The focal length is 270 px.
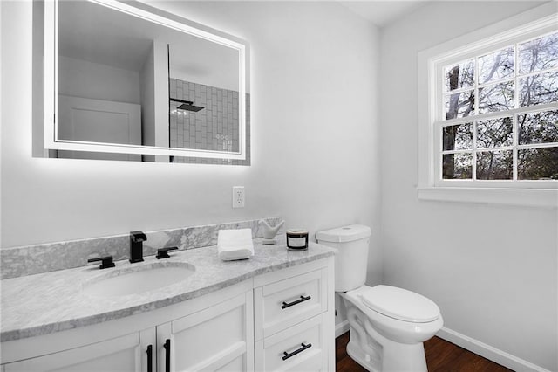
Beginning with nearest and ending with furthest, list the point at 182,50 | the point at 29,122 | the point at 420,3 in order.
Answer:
1. the point at 29,122
2. the point at 182,50
3. the point at 420,3

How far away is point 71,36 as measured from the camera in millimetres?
1105

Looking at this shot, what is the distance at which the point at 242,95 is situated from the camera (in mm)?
1572

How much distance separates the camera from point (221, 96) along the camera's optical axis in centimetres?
151

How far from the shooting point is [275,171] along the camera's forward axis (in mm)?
1728

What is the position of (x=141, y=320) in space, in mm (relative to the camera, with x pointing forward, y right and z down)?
(776, -397, 389)

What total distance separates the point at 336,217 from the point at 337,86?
1016 millimetres

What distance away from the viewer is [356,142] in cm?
222

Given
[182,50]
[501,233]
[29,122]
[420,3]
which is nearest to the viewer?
[29,122]

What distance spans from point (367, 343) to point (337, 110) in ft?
5.41

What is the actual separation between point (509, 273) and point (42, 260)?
248 centimetres

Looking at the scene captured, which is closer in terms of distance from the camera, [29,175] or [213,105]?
[29,175]

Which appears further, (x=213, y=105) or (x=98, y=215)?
(x=213, y=105)

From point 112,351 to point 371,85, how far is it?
96.6 inches

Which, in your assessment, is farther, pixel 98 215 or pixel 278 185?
pixel 278 185

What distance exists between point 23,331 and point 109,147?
0.76m

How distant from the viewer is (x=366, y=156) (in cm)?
230

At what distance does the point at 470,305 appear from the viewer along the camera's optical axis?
6.19ft

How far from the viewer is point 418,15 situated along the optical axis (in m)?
2.15

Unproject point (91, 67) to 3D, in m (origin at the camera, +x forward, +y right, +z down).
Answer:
(1.15, -0.80, -0.51)

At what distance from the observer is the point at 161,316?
808mm

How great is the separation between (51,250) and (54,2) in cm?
98

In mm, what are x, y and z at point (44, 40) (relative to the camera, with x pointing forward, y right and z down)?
(1057, -924, -571)
